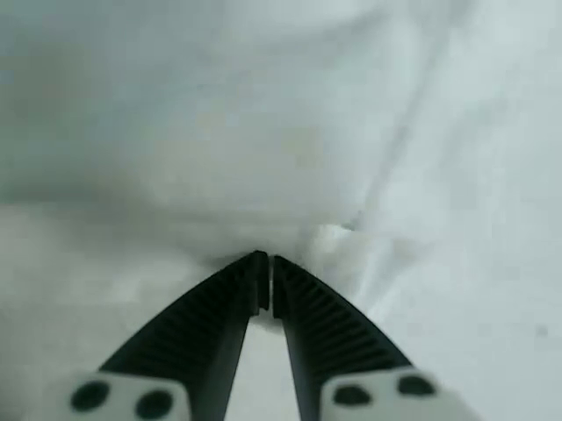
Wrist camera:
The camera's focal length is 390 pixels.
[request] From the camera's point of view, is the point at (94,122) more than 6 cm away? (Y/N)
[reply] Y
[request] In this image, which is closer: the point at (29,56) or the point at (473,263)?
[reply] That's the point at (29,56).
[request] So how far is the point at (94,122) from the point at (388,235)?
[reply] approx 10.2 cm
[request] Guess how far the point at (388,235) is from the lens.
[reply] I'd say 13.5 cm.
[request] Which would the camera see as farther away: the point at (349,374) or the point at (352,114)?
[reply] It's the point at (352,114).
[request] What is the distance between the point at (349,374) and the point at (352,114), measured point to point?
[reply] Looks like 7.2 cm.
[request] Kindly provide the distance between the point at (29,56) and the point at (473,263).
[reply] About 15.5 cm apart.
[request] Range to the point at (114,60)?
[reply] Estimated at 11.5 cm.
